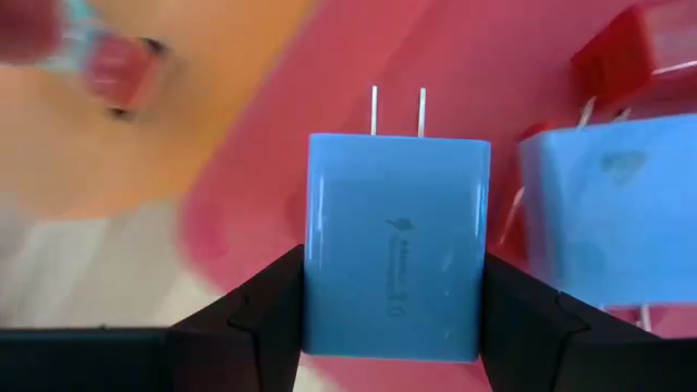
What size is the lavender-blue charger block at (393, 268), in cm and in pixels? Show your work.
Real size ≈ 5.4 cm
Endpoints: (389, 358), (400, 136)
Apparent size = √((400 - 389)² + (358 - 136)²) = 222 px
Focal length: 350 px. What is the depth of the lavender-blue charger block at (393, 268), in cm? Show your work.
Depth = focal length × real size / apparent size = 350 × 5.4 / 222 = 8.5 cm
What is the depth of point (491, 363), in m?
0.084
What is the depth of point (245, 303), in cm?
6.7
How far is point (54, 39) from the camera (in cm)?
12.6
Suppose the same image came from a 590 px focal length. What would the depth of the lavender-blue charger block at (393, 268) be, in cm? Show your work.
Depth = focal length × real size / apparent size = 590 × 5.4 / 222 = 14.4 cm
